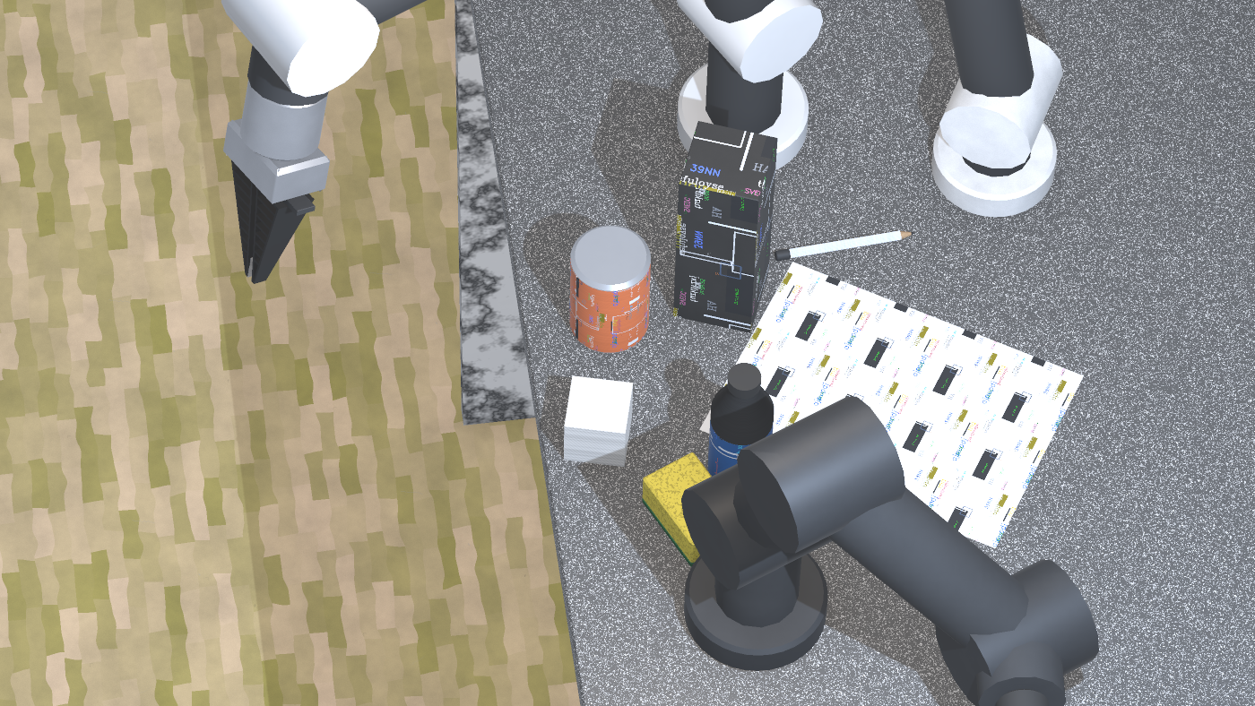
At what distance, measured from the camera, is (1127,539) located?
4.94 meters

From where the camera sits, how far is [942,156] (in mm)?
5132

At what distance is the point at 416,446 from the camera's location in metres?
5.97

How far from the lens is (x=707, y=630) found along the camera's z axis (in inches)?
190.34

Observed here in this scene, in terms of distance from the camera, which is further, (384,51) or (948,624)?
(384,51)

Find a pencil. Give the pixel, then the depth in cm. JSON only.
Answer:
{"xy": [841, 245], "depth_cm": 510.4}

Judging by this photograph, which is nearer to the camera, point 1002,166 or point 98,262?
point 1002,166

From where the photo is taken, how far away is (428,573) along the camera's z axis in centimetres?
587.6

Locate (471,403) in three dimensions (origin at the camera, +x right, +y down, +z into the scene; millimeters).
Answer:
(-171, 56, 5950)

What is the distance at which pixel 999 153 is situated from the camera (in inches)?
199.22

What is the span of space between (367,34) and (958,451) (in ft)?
2.38

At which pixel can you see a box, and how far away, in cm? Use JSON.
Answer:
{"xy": [724, 226], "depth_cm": 492.5}

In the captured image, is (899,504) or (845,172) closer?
(899,504)

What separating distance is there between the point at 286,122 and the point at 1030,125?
0.75 m

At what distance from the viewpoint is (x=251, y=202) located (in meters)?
4.78

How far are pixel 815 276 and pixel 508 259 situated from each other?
70.5 centimetres

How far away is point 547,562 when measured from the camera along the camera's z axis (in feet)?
19.31

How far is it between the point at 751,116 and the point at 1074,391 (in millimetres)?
405

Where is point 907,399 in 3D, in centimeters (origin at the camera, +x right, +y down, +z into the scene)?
(26.0, 4.3, 501.8)
